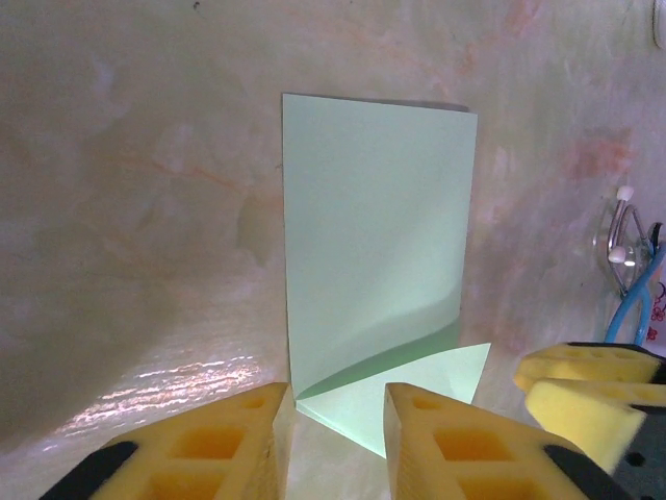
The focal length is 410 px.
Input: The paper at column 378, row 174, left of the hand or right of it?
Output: right
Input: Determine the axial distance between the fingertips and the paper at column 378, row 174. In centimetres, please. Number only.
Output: 7.3
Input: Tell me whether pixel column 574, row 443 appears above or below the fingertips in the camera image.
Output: below
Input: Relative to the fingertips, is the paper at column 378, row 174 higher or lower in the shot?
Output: higher
